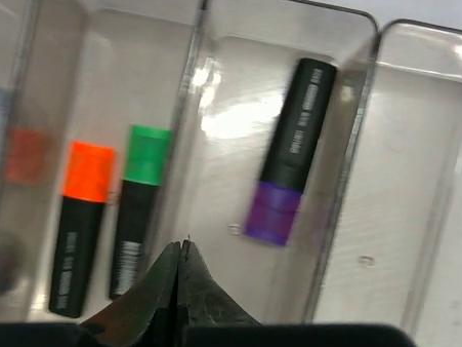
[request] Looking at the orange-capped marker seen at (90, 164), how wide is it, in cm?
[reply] About 2.3 centimetres across.
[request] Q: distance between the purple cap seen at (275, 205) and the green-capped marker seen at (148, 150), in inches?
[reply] Roughly 3.0 inches.
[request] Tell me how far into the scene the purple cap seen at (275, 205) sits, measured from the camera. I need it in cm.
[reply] Estimated at 22.5 centimetres.
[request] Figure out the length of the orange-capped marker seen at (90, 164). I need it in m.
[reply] I'd put the orange-capped marker seen at (90, 164) at 0.101 metres.
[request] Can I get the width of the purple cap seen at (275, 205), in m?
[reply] 0.025 metres
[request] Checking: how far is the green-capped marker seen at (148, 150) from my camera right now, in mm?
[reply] I'd estimate 228 millimetres.
